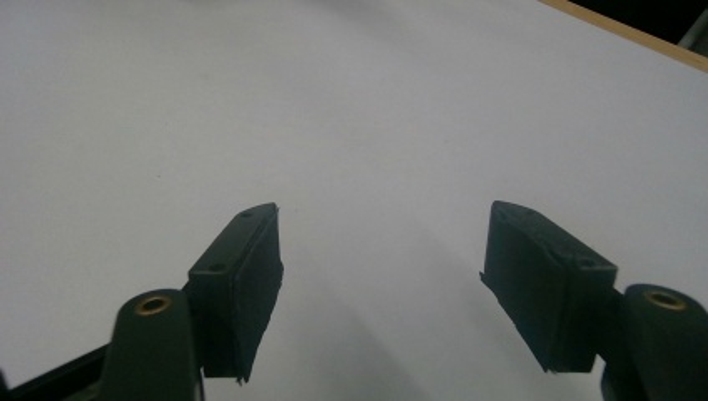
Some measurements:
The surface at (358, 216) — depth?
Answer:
Looking through the camera, the surface at (358, 216) is about 176mm away.
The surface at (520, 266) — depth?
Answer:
Looking through the camera, the surface at (520, 266) is about 83mm away.
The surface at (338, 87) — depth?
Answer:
Looking through the camera, the surface at (338, 87) is about 243mm away.
